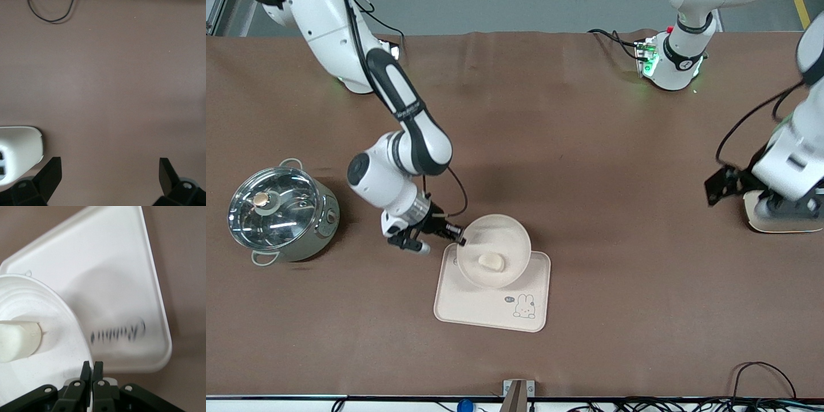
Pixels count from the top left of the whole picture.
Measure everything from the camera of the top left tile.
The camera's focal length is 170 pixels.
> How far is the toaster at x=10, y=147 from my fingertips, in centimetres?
39.0 cm
